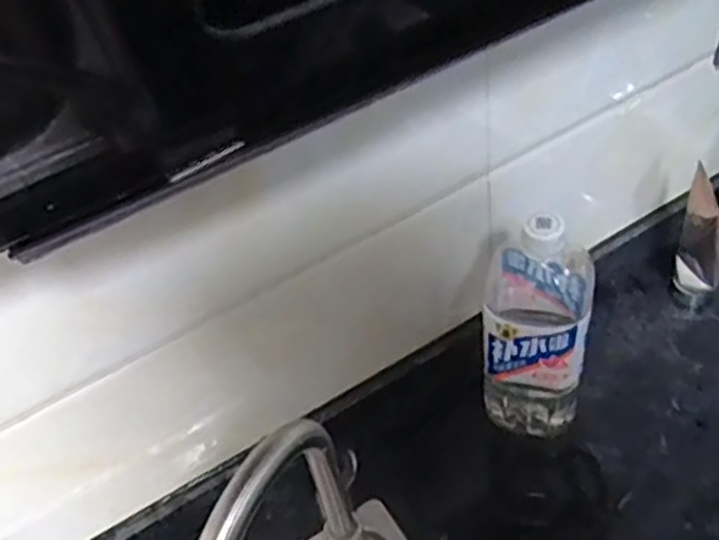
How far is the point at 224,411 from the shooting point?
579 mm

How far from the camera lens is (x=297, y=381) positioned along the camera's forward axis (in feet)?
1.946

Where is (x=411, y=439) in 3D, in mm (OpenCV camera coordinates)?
(48, 153, 673)

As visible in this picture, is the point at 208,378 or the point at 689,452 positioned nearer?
the point at 208,378

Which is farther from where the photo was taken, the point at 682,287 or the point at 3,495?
the point at 682,287

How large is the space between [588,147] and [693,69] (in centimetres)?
12.4

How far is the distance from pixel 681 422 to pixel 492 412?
0.168m

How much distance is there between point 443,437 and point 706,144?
0.384 m

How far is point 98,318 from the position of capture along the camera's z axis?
457 millimetres

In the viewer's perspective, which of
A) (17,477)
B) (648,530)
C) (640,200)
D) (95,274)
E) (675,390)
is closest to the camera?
(95,274)

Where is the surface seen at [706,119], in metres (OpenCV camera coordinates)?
(0.330, -0.143, 0.689)

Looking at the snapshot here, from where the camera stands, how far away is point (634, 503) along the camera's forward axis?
23.55 inches

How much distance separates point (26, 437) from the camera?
486mm

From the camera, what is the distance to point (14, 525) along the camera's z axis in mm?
535

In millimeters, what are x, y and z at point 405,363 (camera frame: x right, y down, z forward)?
(40, 81, 644)

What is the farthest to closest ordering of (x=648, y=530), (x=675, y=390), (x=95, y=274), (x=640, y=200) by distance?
(x=640, y=200), (x=675, y=390), (x=648, y=530), (x=95, y=274)

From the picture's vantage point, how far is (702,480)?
600mm

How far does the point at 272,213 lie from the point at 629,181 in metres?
0.414

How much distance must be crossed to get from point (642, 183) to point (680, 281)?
0.345 ft

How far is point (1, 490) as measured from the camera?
0.509 m

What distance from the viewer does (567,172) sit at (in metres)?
0.793

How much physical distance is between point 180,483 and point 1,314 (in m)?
0.231
